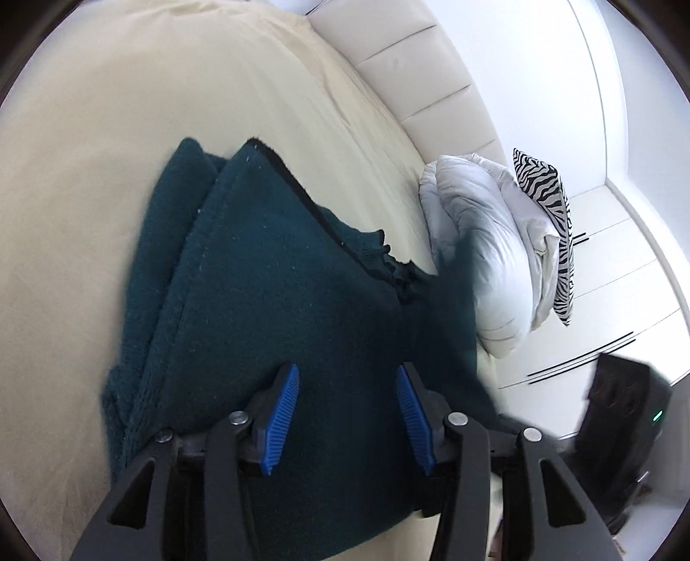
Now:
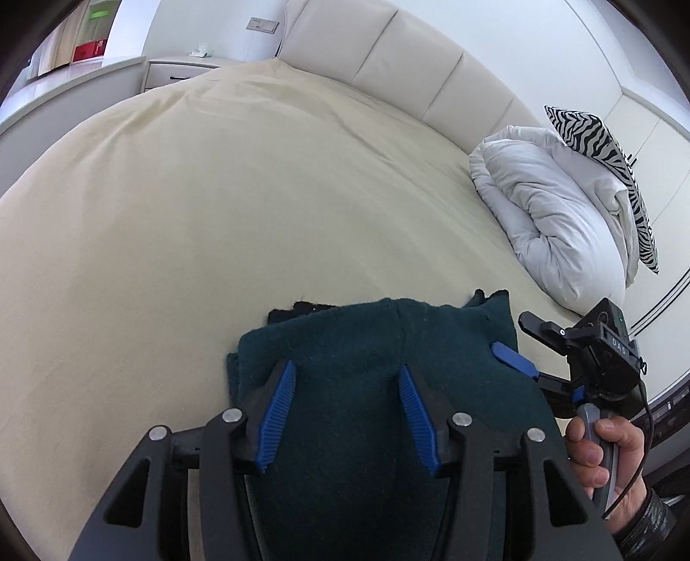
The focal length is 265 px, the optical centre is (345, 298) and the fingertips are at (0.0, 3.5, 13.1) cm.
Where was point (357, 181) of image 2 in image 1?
[317, 121]
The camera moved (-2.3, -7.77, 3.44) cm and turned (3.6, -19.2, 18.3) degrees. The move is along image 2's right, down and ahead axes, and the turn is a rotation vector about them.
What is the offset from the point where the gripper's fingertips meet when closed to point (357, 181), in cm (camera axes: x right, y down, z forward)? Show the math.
Same point in image 1: (317, 121)
Lens distortion: too large to triangulate
Depth by eye ≈ 29.6 cm
Right of the camera ≈ 1.5 cm
Down from the camera ≈ -14.0 cm
Offset = (right, down, depth) - fingertips = (1.5, -14.0, 29.6) - (0.0, 3.5, 13.1) = (1.5, -17.5, 16.5) cm
Between the fingers? no
